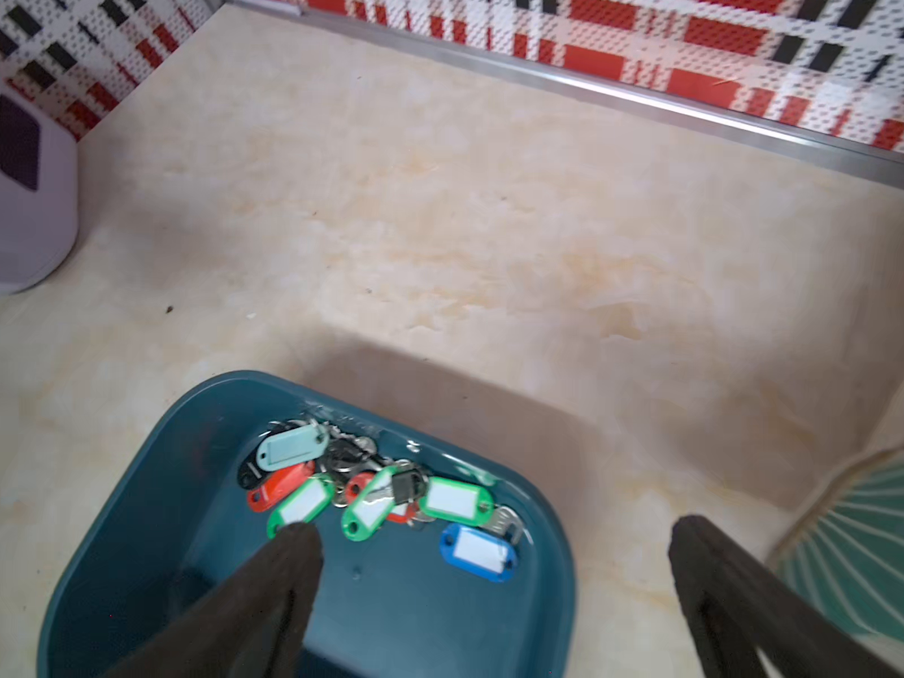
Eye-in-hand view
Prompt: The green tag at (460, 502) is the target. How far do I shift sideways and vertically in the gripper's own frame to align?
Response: left by 2.1 cm, then down by 11.0 cm

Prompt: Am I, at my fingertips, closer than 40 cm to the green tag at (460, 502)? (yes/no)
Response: yes

